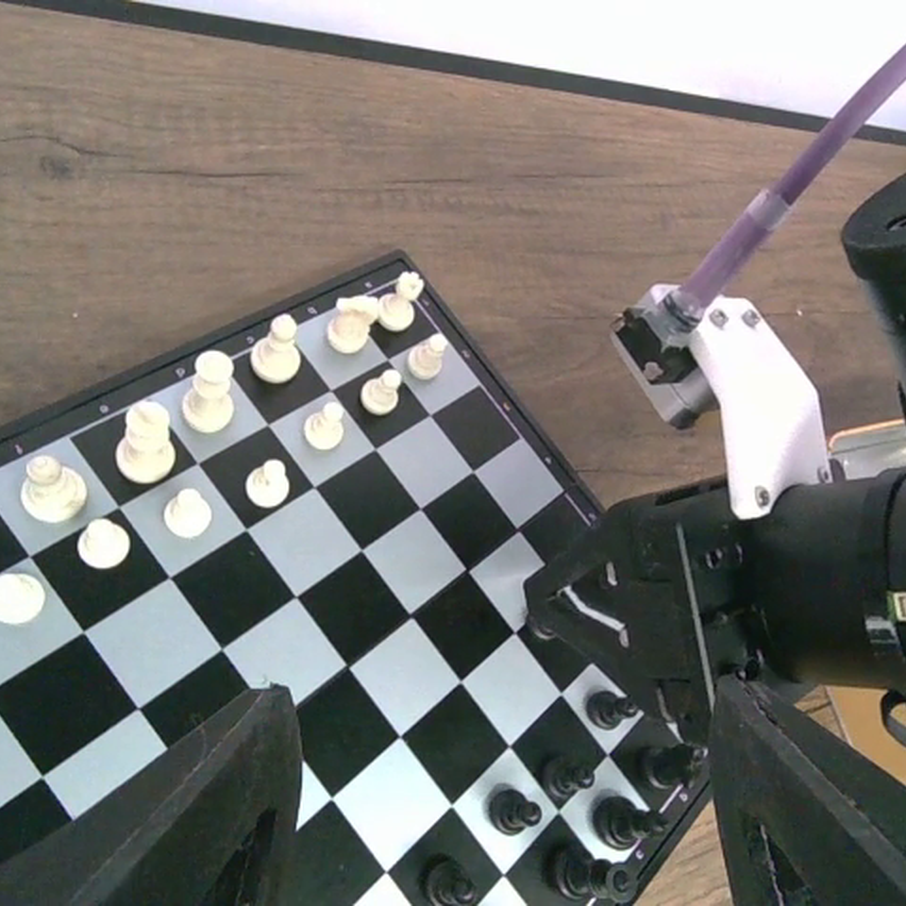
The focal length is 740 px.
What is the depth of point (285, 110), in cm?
38.4
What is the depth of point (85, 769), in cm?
23.1
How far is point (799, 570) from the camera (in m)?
0.190
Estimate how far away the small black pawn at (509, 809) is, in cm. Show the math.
True span: about 1.6 cm
Endpoints: (495, 795), (527, 827)
Span in pixels = sqrt((527 - 495)^2 + (827 - 795)^2) = 45 px
Depth = focal length * true span / span in pixels = 740 * 1.6 / 45 = 26.3 cm
